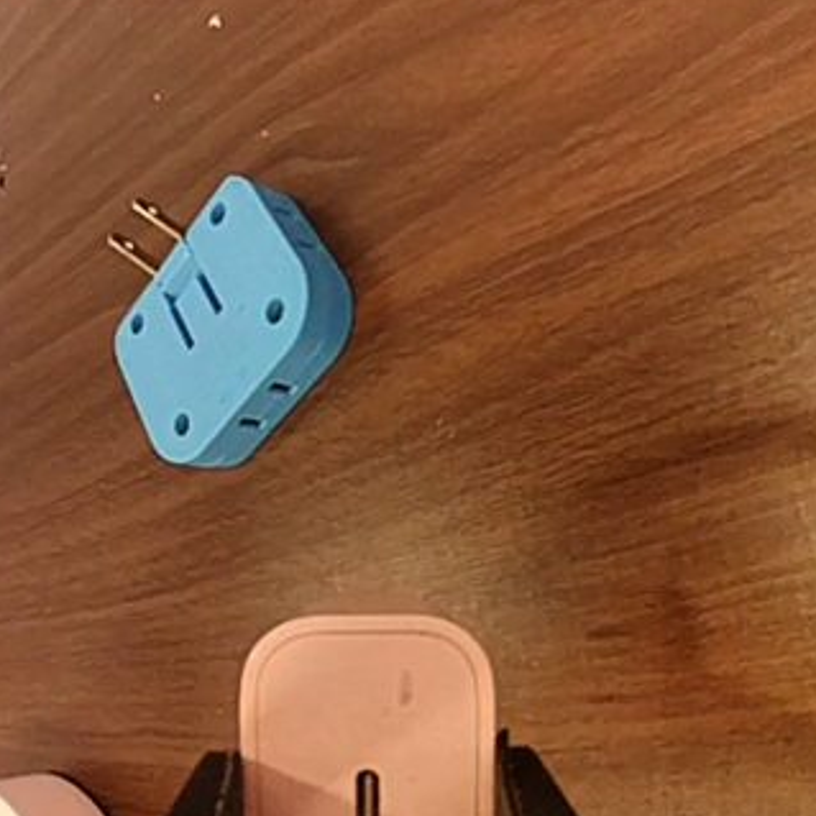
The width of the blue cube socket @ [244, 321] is 6.9 centimetres.
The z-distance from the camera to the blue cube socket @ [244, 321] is 20.4 centimetres.
